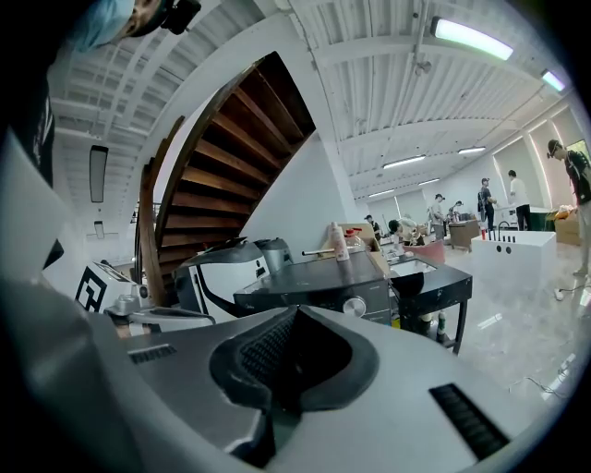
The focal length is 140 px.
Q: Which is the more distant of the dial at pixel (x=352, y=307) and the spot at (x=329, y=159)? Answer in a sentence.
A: Of the pair the dial at pixel (x=352, y=307) and the spot at (x=329, y=159), the one farther out is the spot at (x=329, y=159).
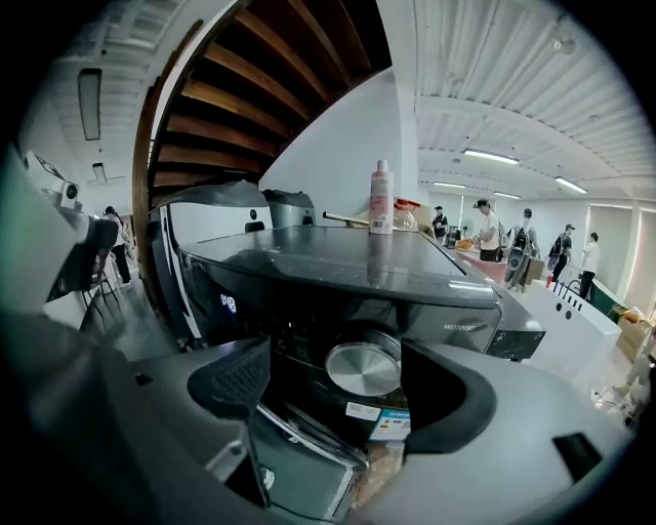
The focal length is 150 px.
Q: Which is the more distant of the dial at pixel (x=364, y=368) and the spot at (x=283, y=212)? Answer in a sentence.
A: Of the pair the dial at pixel (x=364, y=368) and the spot at (x=283, y=212), the one farther out is the spot at (x=283, y=212).
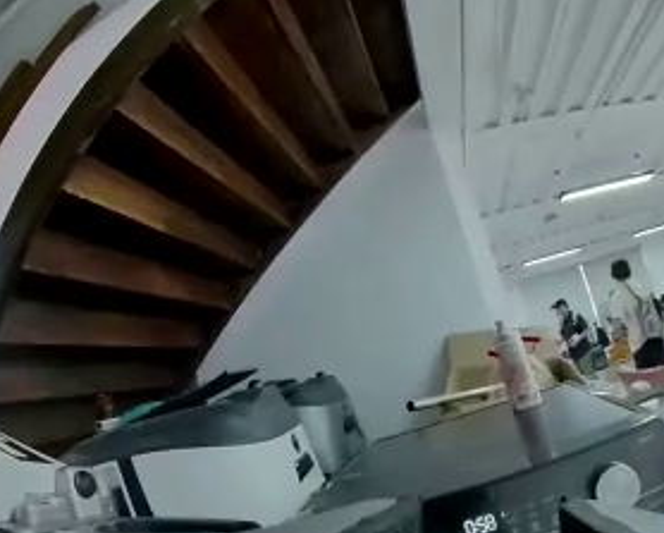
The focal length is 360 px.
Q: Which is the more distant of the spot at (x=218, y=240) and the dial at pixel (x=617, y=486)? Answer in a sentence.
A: Of the pair the spot at (x=218, y=240) and the dial at pixel (x=617, y=486), the one farther out is the spot at (x=218, y=240).
